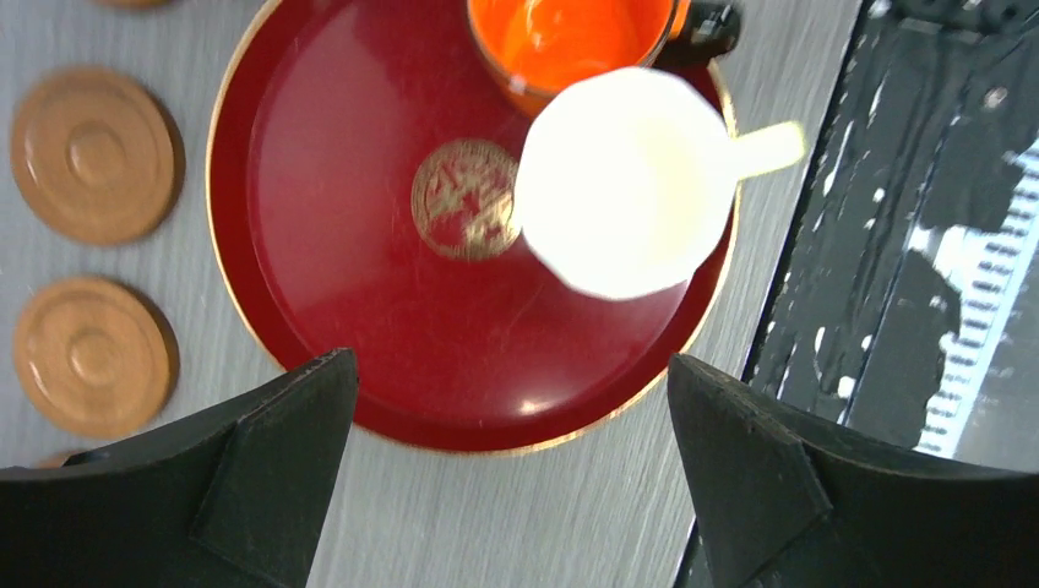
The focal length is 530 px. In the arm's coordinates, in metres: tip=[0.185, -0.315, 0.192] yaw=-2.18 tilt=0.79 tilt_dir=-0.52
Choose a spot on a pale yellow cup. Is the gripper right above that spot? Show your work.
Pale yellow cup: pixel (625, 184)
Spot straight below the gripper: (541, 300)
Offset right in the image: about 0.038 m
Offset up in the image: about 0.056 m
Image right, in the arm's axes = (cos(yaw), sin(yaw)) = (cos(-2.18), sin(-2.18)) = (-0.572, -0.820)
Image up, in the arm's axes = (-sin(yaw), cos(yaw)) = (0.820, -0.572)
Move = offset right * image right + offset up * image up = 0.038 * (-0.572, -0.820) + 0.056 * (0.820, -0.572) = (0.024, -0.063) m
Target = tip + move = (0.185, -0.315) + (0.024, -0.063) = (0.209, -0.378) m
Distance to move = sqrt(0.024^2 + (-0.063)^2) = 0.067 m
Lined up (within 0.02 m)? 0.067 >= 0.02, so no
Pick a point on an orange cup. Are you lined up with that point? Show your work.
Orange cup: pixel (564, 37)
Spot straight below the gripper: (541, 300)
Offset right in the image: about 0.013 m
Offset up in the image: about 0.148 m
Image right, in the arm's axes = (cos(yaw), sin(yaw)) = (cos(-2.18), sin(-2.18)) = (-0.572, -0.820)
Image up, in the arm's axes = (-sin(yaw), cos(yaw)) = (0.820, -0.572)
Move = offset right * image right + offset up * image up = 0.013 * (-0.572, -0.820) + 0.148 * (0.820, -0.572) = (0.114, -0.095) m
Target = tip + move = (0.185, -0.315) + (0.114, -0.095) = (0.299, -0.410) m
Distance to move = sqrt(0.114^2 + (-0.095)^2) = 0.148 m
Lined up (within 0.02 m)? 0.148 >= 0.02, so no
